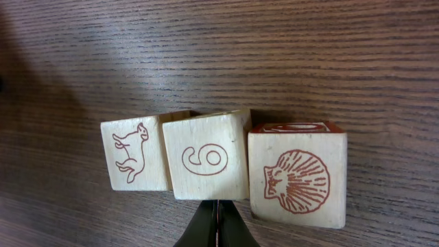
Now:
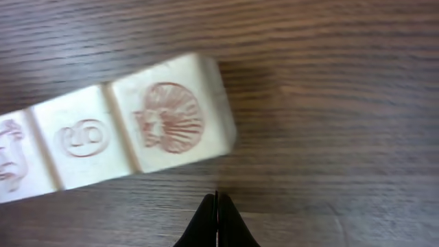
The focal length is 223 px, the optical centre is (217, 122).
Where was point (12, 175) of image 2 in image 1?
[131, 170]
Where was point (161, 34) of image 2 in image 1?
[271, 59]
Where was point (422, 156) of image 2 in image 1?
out of view
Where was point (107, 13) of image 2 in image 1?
[222, 34]
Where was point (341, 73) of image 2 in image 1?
out of view
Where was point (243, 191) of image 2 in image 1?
hidden
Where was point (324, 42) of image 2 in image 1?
out of view
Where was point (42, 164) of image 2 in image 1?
[160, 165]
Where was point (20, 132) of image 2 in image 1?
[146, 134]
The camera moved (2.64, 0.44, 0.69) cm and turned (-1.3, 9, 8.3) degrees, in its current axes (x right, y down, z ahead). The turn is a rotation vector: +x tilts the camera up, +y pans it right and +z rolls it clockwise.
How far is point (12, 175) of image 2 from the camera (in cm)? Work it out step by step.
Match in image 1: (131, 170)
Lens distortion: small
With the camera's turn undone = (131, 170) rotated by (1.3, -9, -8.3) degrees = (97, 183)
Parallax in x = 97 - 12 = 85 px
Pixels from centre = 97 - 217 = -120 px
Depth = (focal length × move right - pixels from centre × move ahead) / parallax = (223 × 2.64 - (-120) × 0.69) / 85 = (588.72 - (-82.8)) / 85 = 671.52 / 85 = 7.9 cm
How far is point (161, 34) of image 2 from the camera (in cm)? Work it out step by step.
Match in image 1: (271, 59)
Lens distortion: small
With the camera's turn undone = (271, 59) rotated by (1.3, -9, -8.3) degrees = (226, 50)
Parallax in x = 226 - 161 = 65 px
Pixels from centre = 226 - 217 = 9 px
Depth = (focal length × move right - pixels from centre × move ahead) / parallax = (223 × 2.64 - 9 × 0.69) / 65 = (588.72 - 6.21) / 65 = 582.51 / 65 = 9.0 cm
